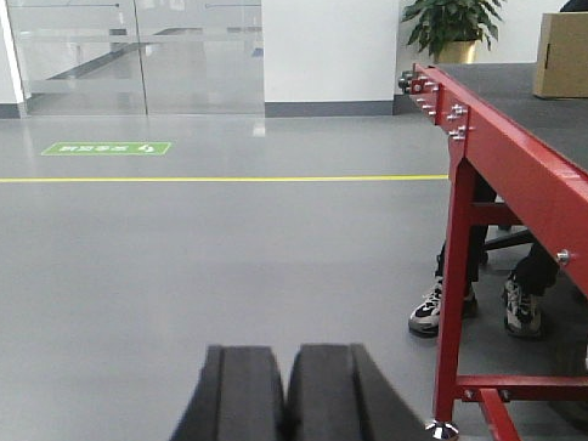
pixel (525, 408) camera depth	1469mm
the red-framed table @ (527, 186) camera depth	863mm
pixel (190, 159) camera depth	3315mm
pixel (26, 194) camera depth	2851mm
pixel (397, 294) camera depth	1950mm
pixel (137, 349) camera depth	1685mm
